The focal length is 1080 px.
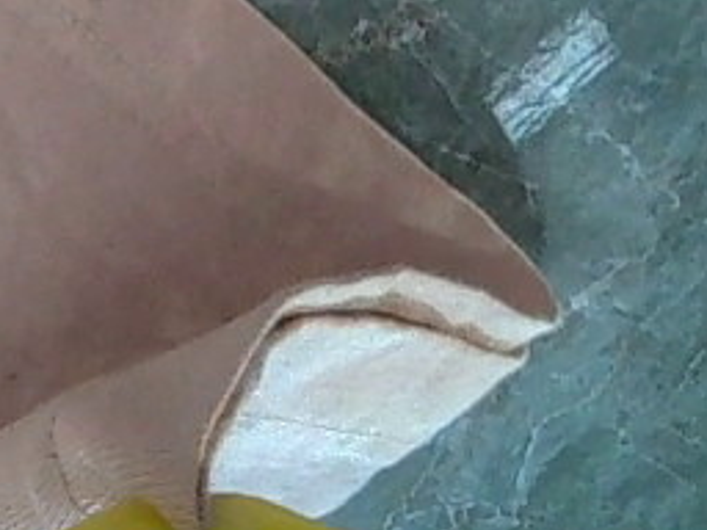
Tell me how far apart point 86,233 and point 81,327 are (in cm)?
2.0

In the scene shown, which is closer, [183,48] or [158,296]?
[183,48]

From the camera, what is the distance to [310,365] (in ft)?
0.501

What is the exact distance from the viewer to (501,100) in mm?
157

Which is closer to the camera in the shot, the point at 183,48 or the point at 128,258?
the point at 183,48

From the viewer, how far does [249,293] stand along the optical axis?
0.590 feet

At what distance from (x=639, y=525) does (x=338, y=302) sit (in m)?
0.088

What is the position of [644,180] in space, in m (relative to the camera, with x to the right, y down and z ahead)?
(0.042, -0.013, 0.164)

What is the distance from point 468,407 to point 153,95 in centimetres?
7.1

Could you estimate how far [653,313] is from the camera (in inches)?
7.00

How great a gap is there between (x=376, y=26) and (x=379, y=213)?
3.1cm

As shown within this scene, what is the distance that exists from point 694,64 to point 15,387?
0.420 feet

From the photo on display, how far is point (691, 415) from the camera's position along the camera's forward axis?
0.190 meters

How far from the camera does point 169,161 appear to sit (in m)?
0.166

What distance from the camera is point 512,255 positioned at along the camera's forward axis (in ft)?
0.558

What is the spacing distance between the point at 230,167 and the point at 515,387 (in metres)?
0.062

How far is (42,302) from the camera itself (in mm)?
185

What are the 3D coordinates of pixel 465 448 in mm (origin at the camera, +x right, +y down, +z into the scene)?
(19, 32, 198)

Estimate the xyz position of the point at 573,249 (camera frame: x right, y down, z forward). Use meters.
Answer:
(0.033, -0.003, 0.172)

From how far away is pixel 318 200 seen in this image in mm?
168
